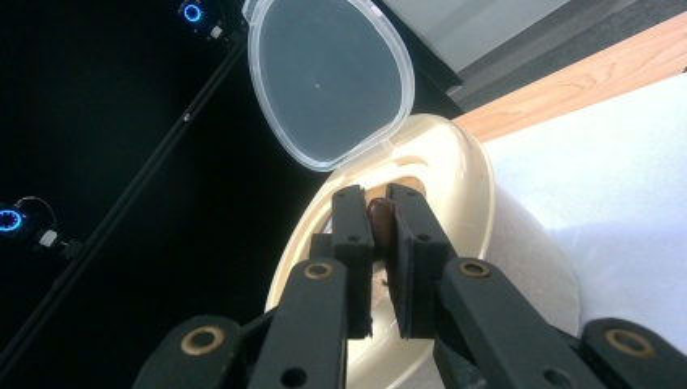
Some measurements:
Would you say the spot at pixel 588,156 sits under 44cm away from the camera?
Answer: yes
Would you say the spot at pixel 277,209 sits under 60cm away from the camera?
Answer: no
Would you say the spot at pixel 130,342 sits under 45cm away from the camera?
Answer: no
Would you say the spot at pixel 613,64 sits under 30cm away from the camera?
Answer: no
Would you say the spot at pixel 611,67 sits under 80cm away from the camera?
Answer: yes
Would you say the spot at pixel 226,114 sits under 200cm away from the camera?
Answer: yes
